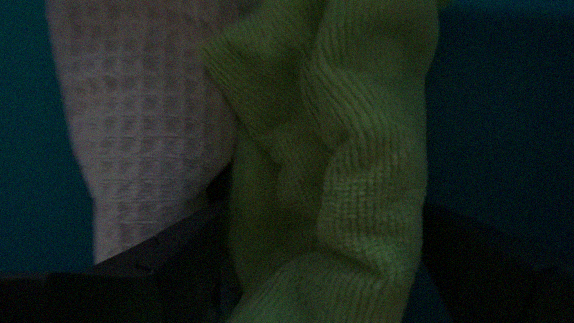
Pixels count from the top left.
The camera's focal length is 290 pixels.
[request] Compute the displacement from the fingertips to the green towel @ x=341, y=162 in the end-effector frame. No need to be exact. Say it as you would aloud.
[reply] zero inches to the right, one inch up, one inch back
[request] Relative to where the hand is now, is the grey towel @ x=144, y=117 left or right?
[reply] left
